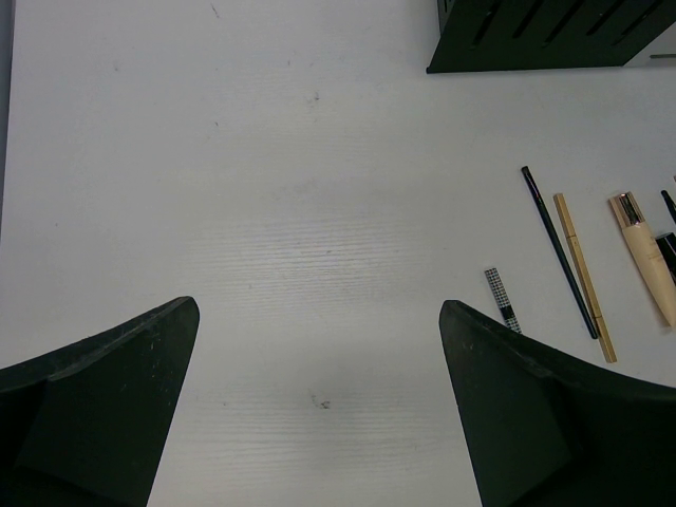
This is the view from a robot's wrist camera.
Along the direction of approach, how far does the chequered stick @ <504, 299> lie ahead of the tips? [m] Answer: 0.119 meters.
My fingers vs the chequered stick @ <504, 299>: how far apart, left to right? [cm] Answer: 15.3 centimeters to the right.
